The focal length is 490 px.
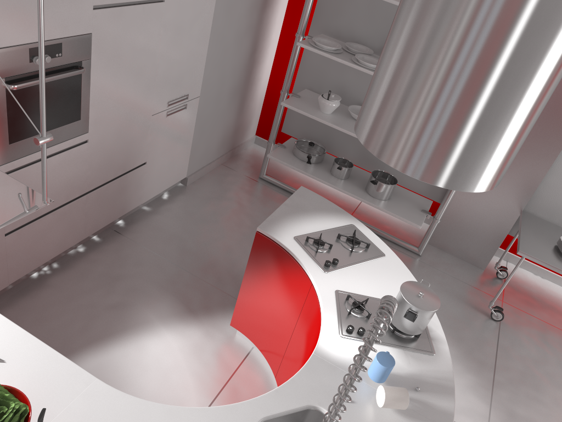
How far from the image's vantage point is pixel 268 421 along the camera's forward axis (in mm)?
1746

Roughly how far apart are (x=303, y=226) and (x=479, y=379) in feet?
5.73

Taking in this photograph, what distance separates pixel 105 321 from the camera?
2.96 meters

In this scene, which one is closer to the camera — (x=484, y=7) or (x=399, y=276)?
(x=484, y=7)

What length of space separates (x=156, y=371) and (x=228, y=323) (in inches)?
22.9

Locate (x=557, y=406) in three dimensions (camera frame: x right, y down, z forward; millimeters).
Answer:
(1895, 1339, 3331)

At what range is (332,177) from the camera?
432cm

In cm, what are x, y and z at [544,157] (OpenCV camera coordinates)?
(209, -42, 386)

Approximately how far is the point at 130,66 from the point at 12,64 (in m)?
0.84

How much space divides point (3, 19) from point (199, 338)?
200 centimetres

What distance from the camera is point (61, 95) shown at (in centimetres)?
260

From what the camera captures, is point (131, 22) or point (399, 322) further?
point (131, 22)

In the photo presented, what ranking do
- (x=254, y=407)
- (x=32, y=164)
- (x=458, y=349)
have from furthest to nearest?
(x=458, y=349) → (x=32, y=164) → (x=254, y=407)

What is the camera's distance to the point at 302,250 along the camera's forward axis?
2567 millimetres

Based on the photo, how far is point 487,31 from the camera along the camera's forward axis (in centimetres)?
151

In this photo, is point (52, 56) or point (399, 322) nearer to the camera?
point (399, 322)

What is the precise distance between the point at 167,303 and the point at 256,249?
88 centimetres

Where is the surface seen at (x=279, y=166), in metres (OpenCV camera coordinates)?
(-0.01, -0.46, 5.12)

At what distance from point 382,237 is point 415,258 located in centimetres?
35

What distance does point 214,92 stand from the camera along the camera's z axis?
162 inches

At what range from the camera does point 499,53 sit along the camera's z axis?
1.54 meters

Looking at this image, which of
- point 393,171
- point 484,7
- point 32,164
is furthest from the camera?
point 393,171

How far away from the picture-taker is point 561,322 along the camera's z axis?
13.5ft
